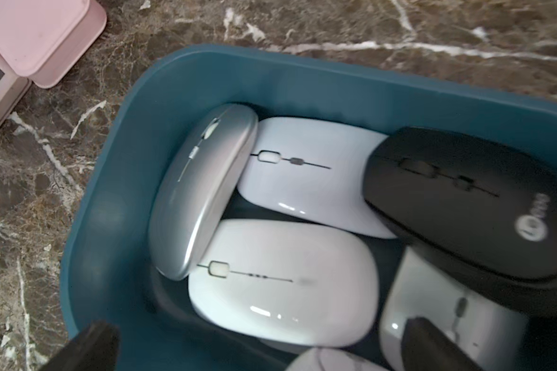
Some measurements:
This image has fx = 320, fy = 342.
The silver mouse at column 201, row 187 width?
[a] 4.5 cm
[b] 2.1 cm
[a] 4.5 cm
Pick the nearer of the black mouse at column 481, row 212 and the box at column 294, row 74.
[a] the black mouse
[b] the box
[a] the black mouse
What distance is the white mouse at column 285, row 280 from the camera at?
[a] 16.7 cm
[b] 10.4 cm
[a] 16.7 cm
